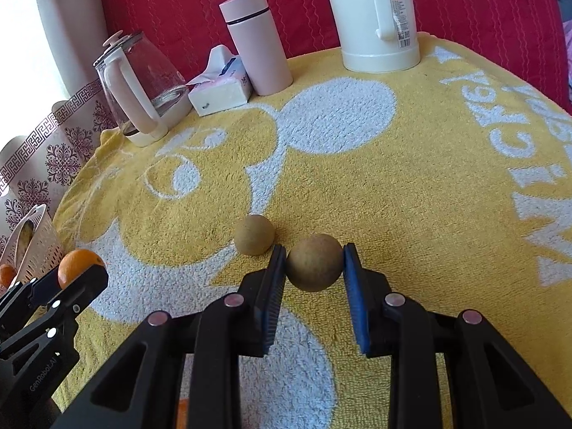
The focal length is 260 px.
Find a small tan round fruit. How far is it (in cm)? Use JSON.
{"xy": [315, 263], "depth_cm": 10.7}
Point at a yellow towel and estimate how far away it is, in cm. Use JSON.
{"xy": [463, 186], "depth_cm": 16.2}
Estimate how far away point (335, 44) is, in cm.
67.2
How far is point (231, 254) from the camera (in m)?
0.174
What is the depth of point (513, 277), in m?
0.106
